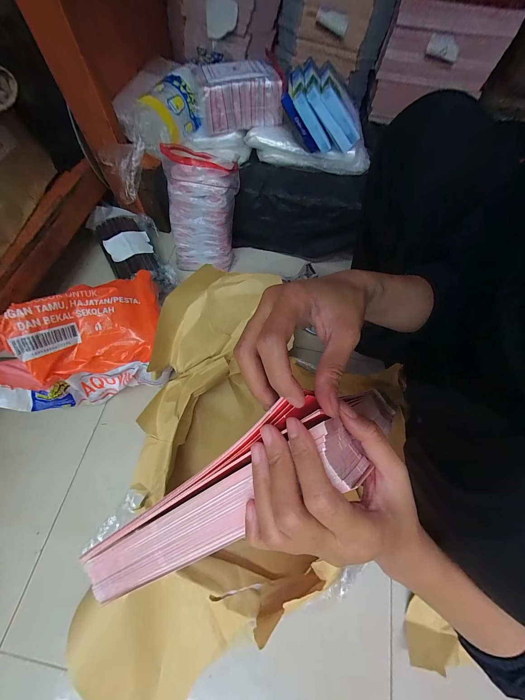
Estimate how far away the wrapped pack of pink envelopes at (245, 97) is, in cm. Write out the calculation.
Edges: (198, 95), (281, 95)
Physical size ≈ 17.7 cm
Apparent size = 281 - 198 = 83 px
Focal length ≈ 260 px
Distance = focal length · physical size / apparent size = 260 · 17.7 / 83 = 55.4 cm
